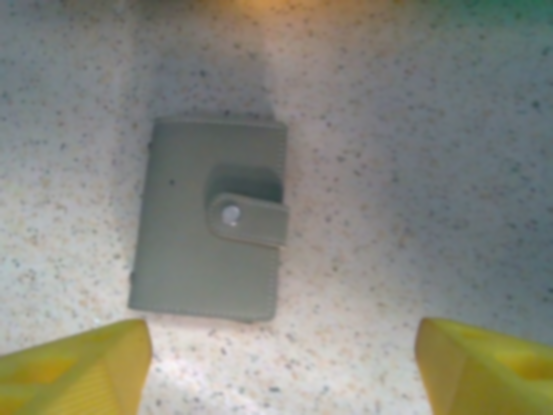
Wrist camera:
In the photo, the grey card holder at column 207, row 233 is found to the left of the gripper.
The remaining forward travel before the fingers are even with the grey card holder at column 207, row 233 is 8.4 centimeters.
